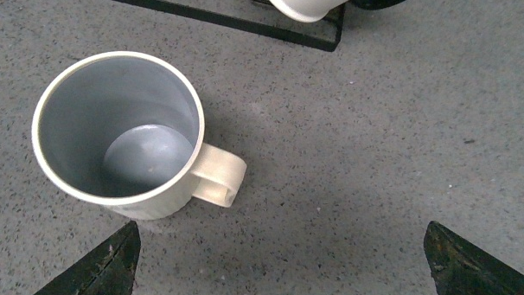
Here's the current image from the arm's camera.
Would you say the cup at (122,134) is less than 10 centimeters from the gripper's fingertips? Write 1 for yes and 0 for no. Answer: 0
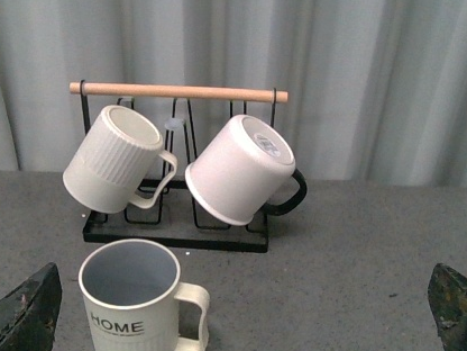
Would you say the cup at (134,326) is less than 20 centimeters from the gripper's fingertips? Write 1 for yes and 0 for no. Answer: 0
